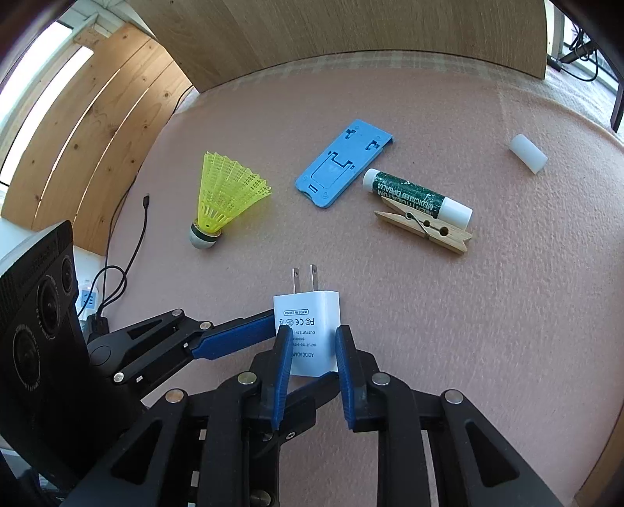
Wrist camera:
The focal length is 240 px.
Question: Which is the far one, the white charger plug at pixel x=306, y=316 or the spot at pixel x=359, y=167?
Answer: the spot at pixel x=359, y=167

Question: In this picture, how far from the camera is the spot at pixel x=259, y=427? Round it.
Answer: 0.07m

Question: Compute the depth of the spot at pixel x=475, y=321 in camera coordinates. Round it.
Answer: 0.11m

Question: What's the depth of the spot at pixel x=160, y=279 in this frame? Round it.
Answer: 0.23m

